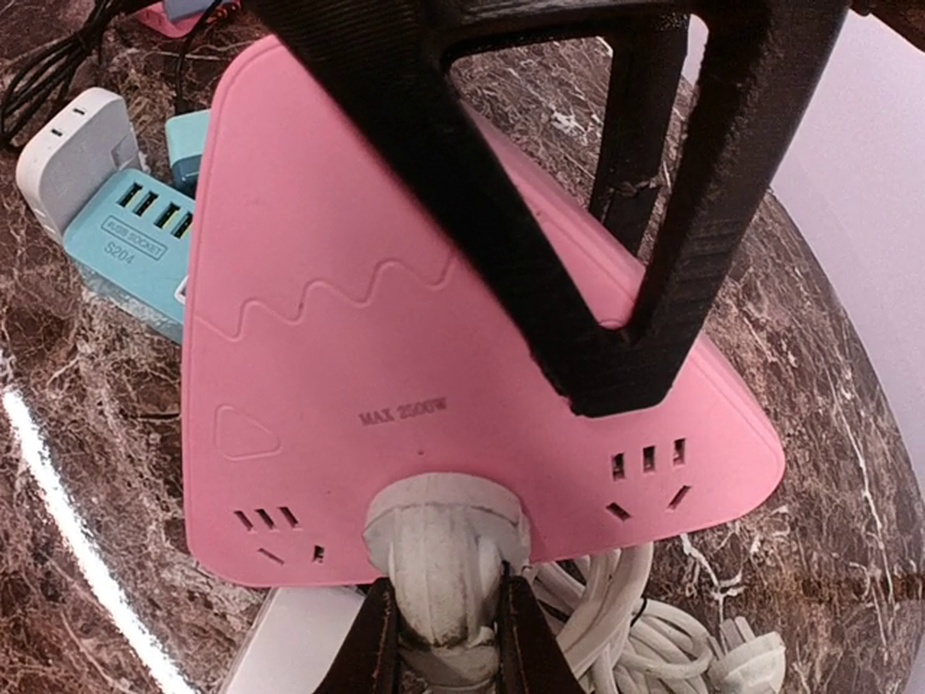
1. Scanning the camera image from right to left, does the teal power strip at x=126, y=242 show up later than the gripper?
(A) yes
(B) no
(A) yes
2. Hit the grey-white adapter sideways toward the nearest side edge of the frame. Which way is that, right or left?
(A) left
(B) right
(A) left
